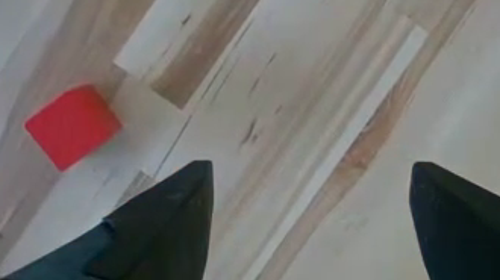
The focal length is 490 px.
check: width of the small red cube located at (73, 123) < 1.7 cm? no
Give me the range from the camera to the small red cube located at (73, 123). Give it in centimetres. around 22.7 cm
